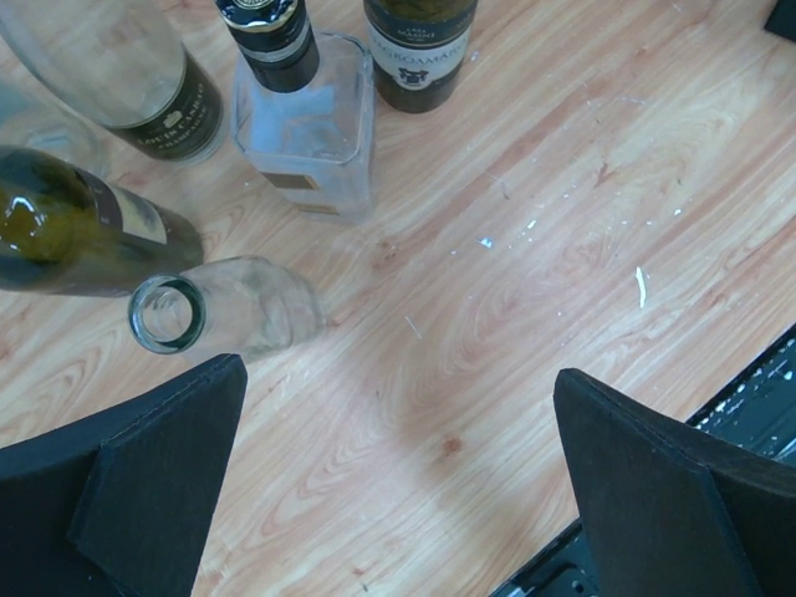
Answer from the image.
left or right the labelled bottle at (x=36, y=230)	left
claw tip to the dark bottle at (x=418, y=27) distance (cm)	24.5
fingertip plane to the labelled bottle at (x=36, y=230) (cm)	10.6
